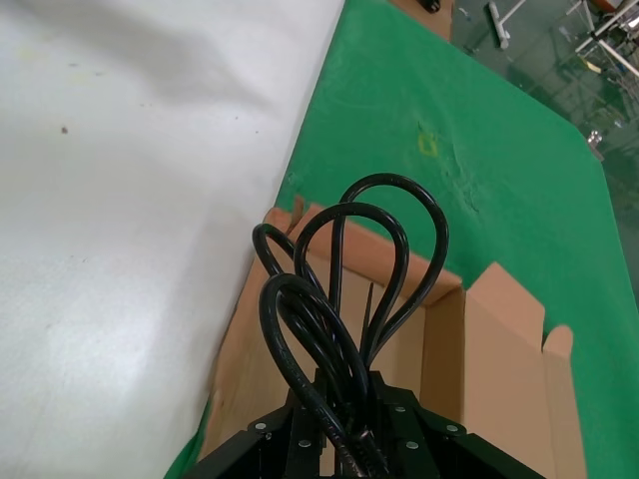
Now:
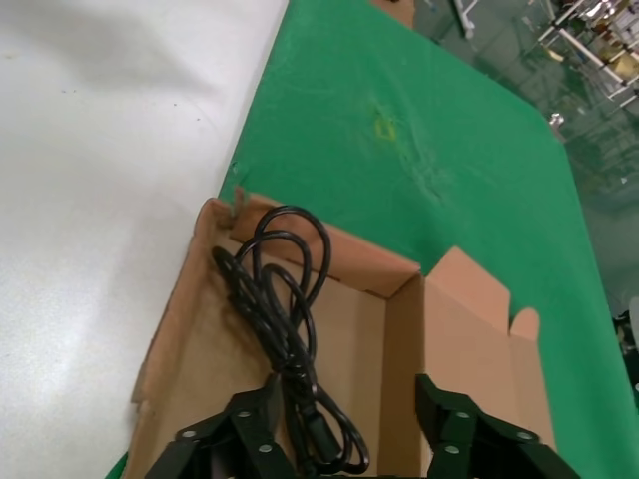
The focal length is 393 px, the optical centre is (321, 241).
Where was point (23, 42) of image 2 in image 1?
[108, 60]
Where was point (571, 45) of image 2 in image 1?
[610, 56]
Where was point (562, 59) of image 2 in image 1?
[600, 70]
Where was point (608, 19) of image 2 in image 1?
out of view
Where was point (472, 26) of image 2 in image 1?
[508, 36]
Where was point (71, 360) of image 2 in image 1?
[148, 349]
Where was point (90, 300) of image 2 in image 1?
[164, 296]
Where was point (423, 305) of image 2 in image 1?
[464, 317]
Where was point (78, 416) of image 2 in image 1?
[154, 400]
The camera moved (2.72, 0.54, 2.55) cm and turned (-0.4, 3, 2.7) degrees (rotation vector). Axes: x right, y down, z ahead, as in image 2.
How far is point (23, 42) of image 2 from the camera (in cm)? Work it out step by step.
Same point in image 1: (108, 60)
Lens distortion: small
With the camera's turn undone = (108, 60) rotated by (0.4, -3, -2.7) degrees = (71, 62)
Disparity in x = 71 − 23 = 48 px
Pixels from centre = 71 − 321 = -250 px
Depth = (focal length × move right − pixels from centre × move ahead) ÷ disparity = (393 × 2.72 − (-250) × 2.55) ÷ 48 = (1068.96 − (-637.5)) ÷ 48 = 1706.46 ÷ 48 = 35.6 cm
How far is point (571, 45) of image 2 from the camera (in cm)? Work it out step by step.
Same point in image 1: (610, 56)
Lens distortion: small
With the camera's turn undone = (610, 56) rotated by (0.4, -3, -2.7) degrees = (572, 47)
Disparity in y = 47 − 45 = 2 px, too small to triangulate
Estimated depth ≈ 382.4 cm
